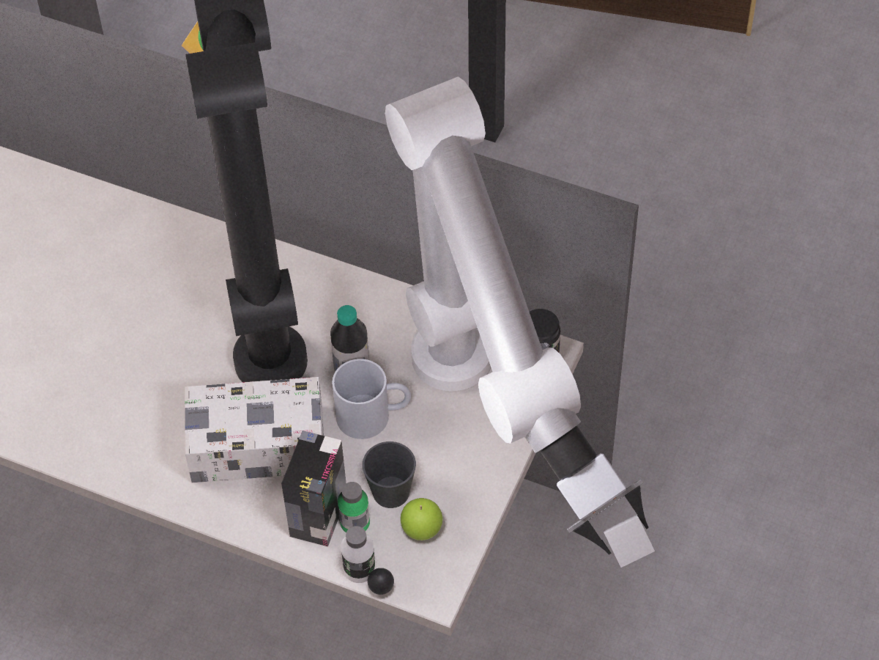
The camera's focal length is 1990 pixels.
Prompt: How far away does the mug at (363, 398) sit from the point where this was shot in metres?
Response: 3.17 metres

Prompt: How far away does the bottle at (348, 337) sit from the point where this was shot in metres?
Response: 3.08 metres

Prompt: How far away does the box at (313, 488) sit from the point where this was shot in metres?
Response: 2.89 metres

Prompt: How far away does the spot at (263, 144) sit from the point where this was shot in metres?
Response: 3.50 metres

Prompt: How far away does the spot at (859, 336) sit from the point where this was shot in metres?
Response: 4.24 metres

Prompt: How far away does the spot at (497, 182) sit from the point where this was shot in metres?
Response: 3.31 metres

